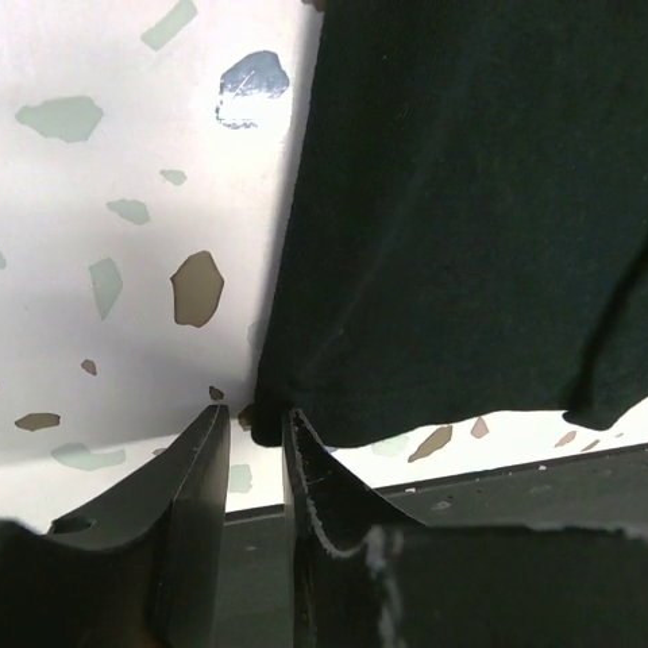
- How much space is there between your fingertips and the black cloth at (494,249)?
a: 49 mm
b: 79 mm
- b: 79 mm
